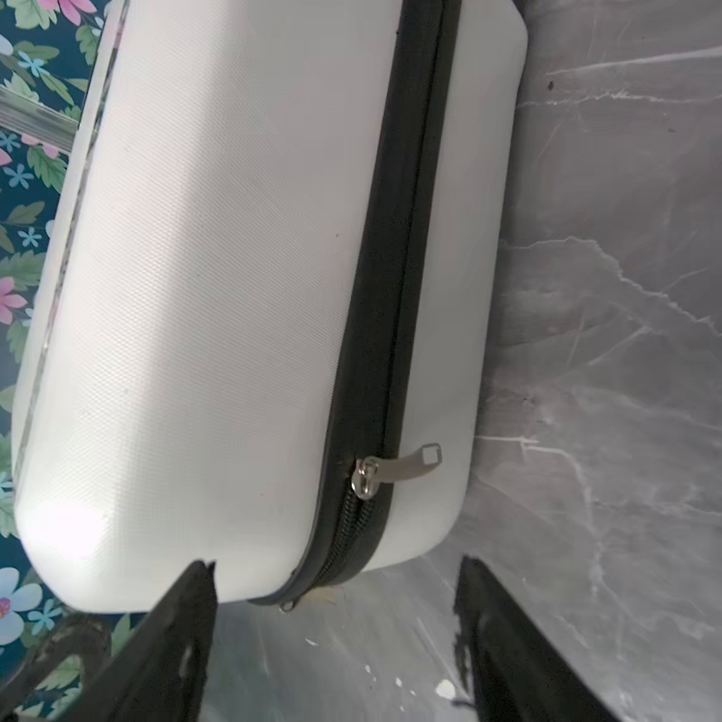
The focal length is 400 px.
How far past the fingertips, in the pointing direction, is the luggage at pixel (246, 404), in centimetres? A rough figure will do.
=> about 5 centimetres
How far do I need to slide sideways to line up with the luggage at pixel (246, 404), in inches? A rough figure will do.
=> 1 inch to the left
